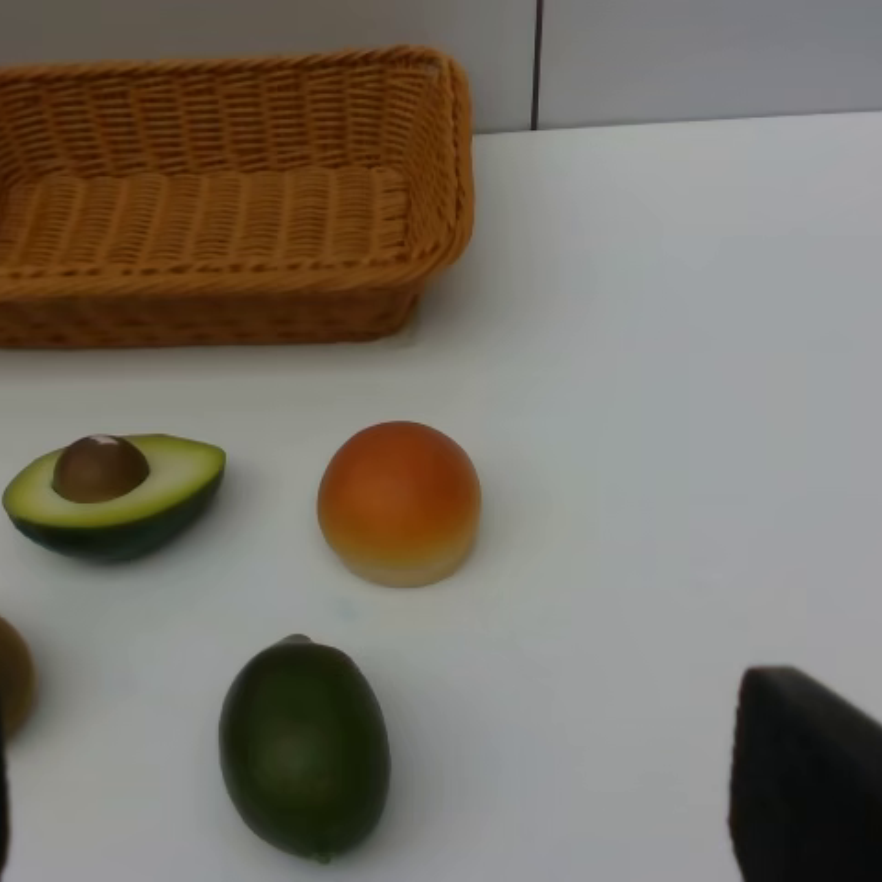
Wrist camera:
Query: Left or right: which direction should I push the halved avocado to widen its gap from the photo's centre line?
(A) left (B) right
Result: A
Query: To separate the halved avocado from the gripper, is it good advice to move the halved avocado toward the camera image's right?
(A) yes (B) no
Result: B
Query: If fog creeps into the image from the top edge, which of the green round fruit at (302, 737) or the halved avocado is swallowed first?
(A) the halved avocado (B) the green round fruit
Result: A
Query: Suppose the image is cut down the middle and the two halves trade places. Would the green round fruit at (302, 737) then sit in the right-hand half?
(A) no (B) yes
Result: B
